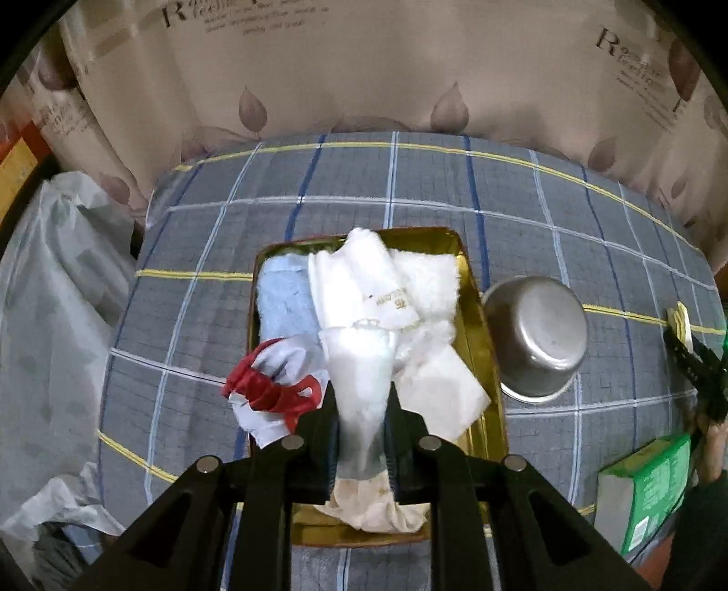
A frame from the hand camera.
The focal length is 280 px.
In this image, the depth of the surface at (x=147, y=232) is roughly 0.338 metres.
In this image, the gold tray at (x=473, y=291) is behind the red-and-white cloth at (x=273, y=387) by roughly 0.042 metres.
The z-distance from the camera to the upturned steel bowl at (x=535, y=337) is 0.190 metres.
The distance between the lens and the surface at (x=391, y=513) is 0.154 metres.
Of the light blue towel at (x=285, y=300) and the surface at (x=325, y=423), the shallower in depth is the surface at (x=325, y=423).
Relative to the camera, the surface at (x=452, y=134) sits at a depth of 0.329 metres.
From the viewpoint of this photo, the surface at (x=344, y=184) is 0.311 metres away.
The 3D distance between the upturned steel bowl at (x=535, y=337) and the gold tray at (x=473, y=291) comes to 0.065 metres.
